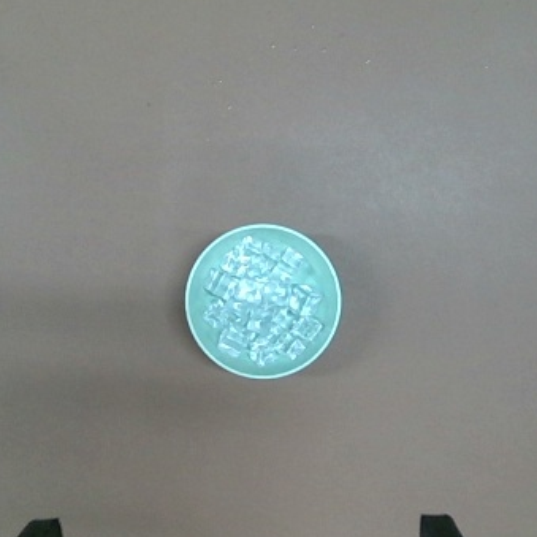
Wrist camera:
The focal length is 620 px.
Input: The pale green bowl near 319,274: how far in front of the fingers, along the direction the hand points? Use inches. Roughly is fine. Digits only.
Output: 16
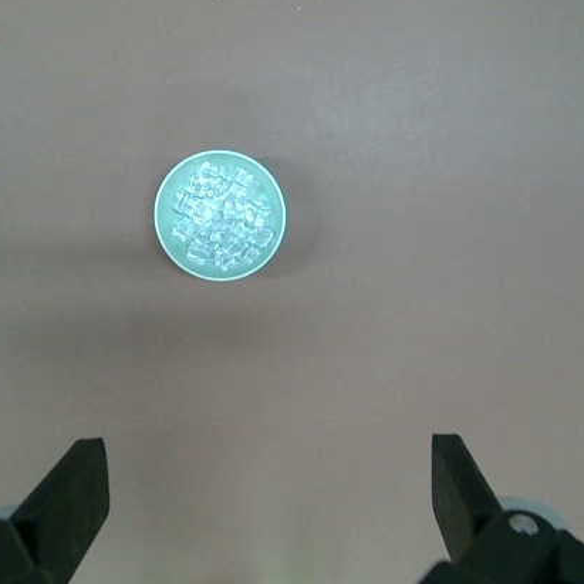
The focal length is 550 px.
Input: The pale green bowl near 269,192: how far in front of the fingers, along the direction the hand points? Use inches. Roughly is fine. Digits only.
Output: 17
